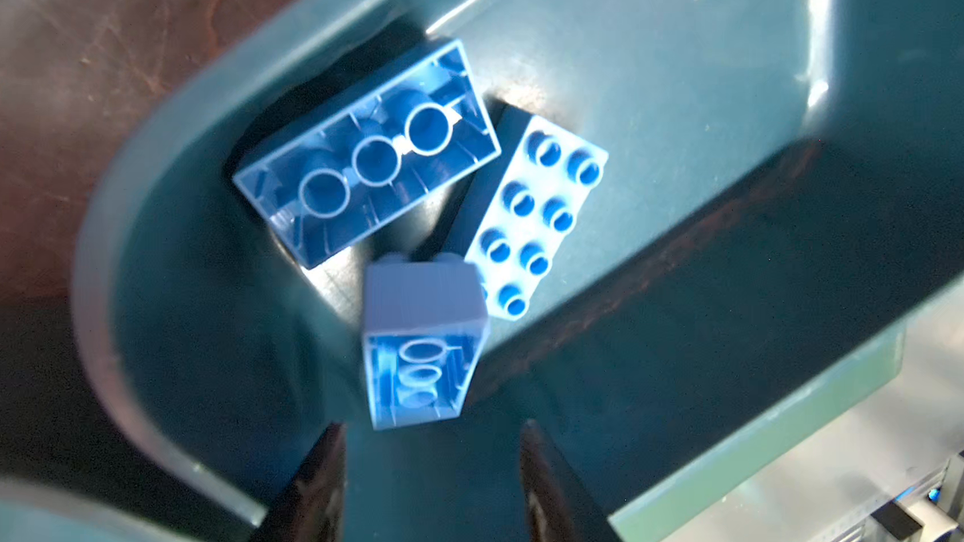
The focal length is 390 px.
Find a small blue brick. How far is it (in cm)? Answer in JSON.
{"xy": [400, 135], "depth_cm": 10.3}
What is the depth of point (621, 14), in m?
0.128
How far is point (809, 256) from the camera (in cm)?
15.2
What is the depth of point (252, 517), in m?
0.083
